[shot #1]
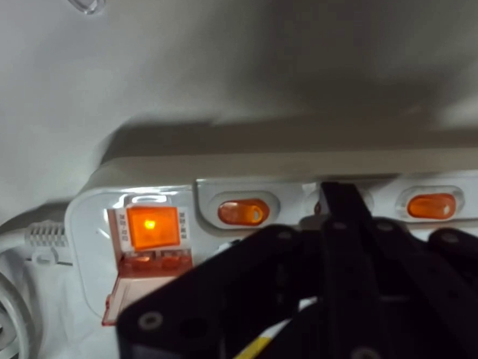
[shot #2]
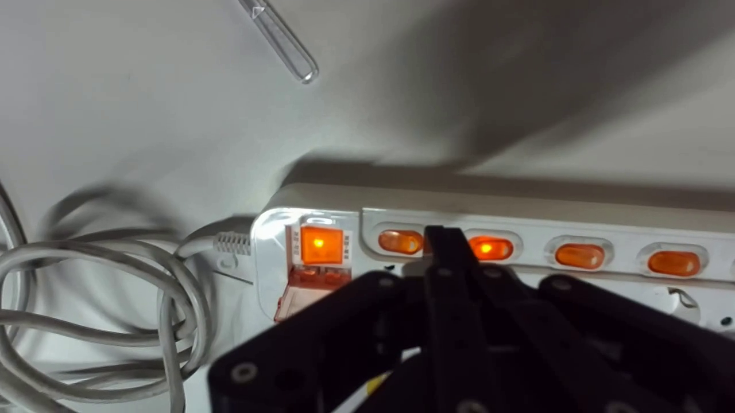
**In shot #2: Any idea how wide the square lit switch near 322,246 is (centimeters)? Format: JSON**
{"answer_cm": 2.2}

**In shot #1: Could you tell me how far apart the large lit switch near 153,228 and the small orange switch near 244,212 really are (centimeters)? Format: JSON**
{"answer_cm": 3.8}

